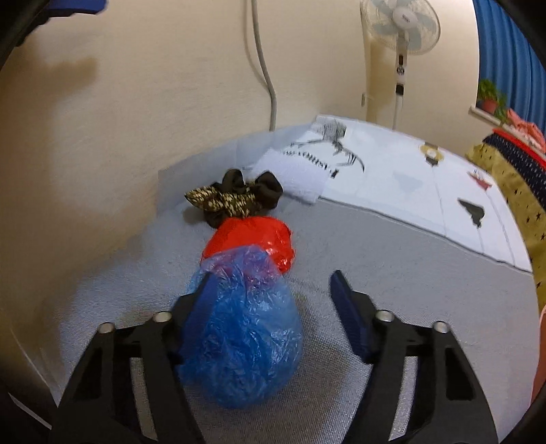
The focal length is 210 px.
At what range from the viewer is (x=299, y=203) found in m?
0.24

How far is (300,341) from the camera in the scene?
104 millimetres

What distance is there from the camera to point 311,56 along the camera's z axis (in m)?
0.35

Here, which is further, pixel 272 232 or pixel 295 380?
pixel 272 232

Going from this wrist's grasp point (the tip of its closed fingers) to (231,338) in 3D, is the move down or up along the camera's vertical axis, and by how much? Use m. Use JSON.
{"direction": "down", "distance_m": 0.028}

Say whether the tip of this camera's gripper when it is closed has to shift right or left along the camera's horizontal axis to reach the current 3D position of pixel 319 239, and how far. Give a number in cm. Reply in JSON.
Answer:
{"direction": "right", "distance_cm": 4.3}

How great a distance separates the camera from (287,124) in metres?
0.37

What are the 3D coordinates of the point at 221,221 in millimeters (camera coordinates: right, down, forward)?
(-50, -3, 202)

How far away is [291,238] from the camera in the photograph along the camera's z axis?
0.647 ft

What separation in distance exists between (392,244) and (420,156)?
0.28 metres

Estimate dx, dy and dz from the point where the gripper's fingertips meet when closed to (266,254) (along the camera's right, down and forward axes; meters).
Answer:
(-0.006, -0.015, 0.022)

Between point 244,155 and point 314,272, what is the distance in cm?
19.8

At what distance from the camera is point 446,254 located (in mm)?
165

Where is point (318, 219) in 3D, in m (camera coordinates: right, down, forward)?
(0.048, -0.005, 0.217)

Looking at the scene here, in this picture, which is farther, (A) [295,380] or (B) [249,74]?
(B) [249,74]

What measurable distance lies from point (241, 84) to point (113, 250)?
251 mm

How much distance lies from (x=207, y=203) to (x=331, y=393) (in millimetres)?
184

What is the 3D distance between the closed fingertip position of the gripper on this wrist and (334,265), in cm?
6.7

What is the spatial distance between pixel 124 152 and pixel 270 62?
25.5 cm

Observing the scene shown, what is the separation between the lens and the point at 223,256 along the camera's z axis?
148 mm

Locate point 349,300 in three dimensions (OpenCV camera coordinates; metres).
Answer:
(0.034, 0.034, 0.086)

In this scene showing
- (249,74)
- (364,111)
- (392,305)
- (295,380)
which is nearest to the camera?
(295,380)

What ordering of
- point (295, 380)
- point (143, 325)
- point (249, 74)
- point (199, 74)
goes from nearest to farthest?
1. point (143, 325)
2. point (295, 380)
3. point (199, 74)
4. point (249, 74)

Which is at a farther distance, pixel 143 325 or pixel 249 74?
pixel 249 74

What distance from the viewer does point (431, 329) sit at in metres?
0.06

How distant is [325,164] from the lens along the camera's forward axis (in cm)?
30.9

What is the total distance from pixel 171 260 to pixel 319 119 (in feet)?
1.52
